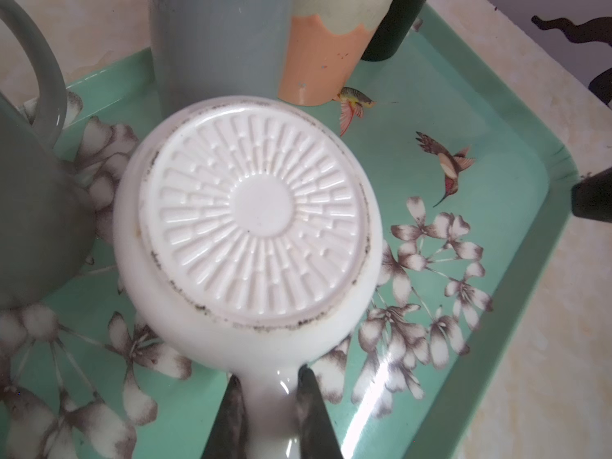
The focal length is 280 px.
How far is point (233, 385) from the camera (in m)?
0.078
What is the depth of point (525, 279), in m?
0.222
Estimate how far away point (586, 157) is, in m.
0.307
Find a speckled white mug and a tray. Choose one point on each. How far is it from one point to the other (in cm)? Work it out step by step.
Speckled white mug: pixel (249, 224), depth ≈ 8.9 cm
Tray: pixel (99, 417), depth ≈ 13.8 cm
Difference in the image plane ≈ 11.8 cm
Depth difference = 13.8 - 8.9 = 4.9 cm
Distance = sqrt(difference in the image plane^2 + depth difference^2) = sqrt(11.8^2 + 4.9^2) = 12.8 cm
